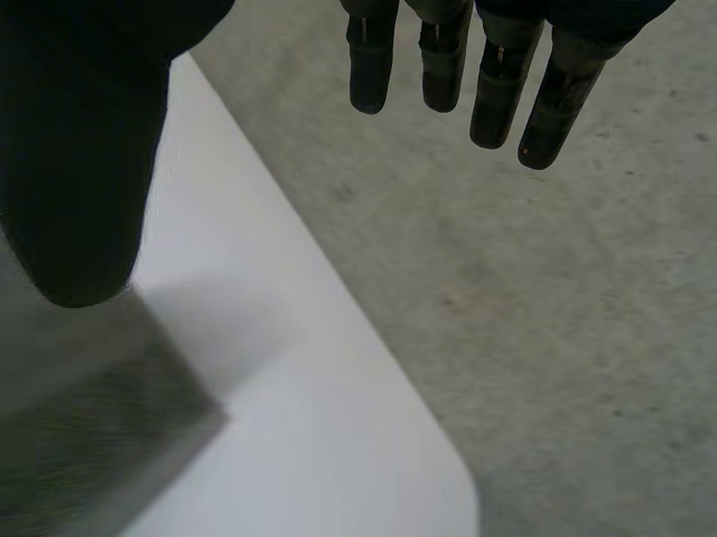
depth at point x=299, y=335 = 17.3 inches
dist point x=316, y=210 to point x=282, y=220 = 2.5 inches
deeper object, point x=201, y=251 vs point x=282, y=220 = point x=282, y=220
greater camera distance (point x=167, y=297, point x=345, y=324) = point x=345, y=324
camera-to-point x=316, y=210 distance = 24.2 inches
